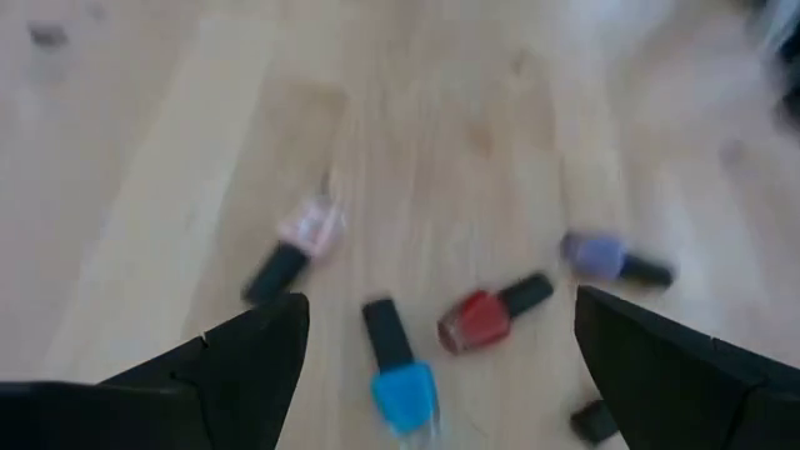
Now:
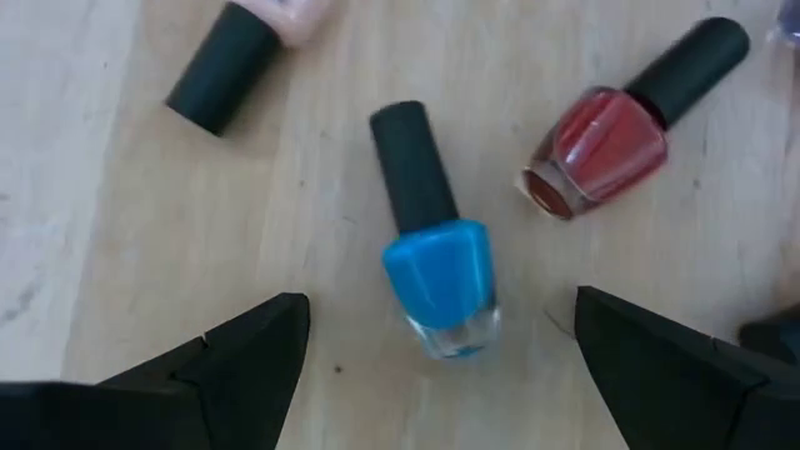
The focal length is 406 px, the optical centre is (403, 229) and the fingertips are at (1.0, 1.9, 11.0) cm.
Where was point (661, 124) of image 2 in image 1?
[510, 314]
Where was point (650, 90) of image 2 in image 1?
[503, 297]
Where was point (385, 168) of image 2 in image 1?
[371, 334]
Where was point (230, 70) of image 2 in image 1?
[281, 275]
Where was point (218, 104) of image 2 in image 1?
[272, 293]
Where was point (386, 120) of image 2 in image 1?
[372, 309]
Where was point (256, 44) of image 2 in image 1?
[295, 261]
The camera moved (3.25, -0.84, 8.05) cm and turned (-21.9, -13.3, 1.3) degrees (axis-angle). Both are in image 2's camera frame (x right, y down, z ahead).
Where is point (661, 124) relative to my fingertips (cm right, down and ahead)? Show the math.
In image 1: (510, 314)
Lens distortion: too large to triangulate
Depth by eye ≈ 9.9 cm
Right of the camera = (x - centre x) * depth / focal length = (661 - 403) * 9.9 / 406 = 6.3 cm
Down from the camera = (y - centre y) * depth / focal length = (124 - 229) * 9.9 / 406 = -2.6 cm
Offset = (right, down, depth) - fingertips = (6.3, -2.6, 9.9) - (1.0, 1.9, 11.0) = (5.3, -4.5, -1.1) cm
Between the fingers? no
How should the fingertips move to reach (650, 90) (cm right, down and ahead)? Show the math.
In image 1: (503, 297)
Lens distortion: small
Without the rotation = (503, 297) rotated by (21.9, 13.3, -1.3) degrees = (614, 134)
Parallax in y = 134 - 90 = 44 px
Pixels from centre = 134 - 229 = -95 px
Depth = (focal length * move down - pixels from centre * move ahead) / parallax = (406 * (-0.84) - (-95) * 8.05) / 44 = (-341.04 - (-764.75)) / 44 = 423.71 / 44 = 9.6 cm
Right of the camera = (x - centre x) * depth / focal length = (650 - 403) * 9.6 / 406 = 5.8 cm
Down from the camera = (y - centre y) * depth / focal length = (90 - 229) * 9.6 / 406 = -3.3 cm
Offset = (right, down, depth) - fingertips = (5.8, -3.3, 9.6) - (1.0, 1.9, 11.0) = (4.8, -5.2, -1.4) cm
Between the fingers? no
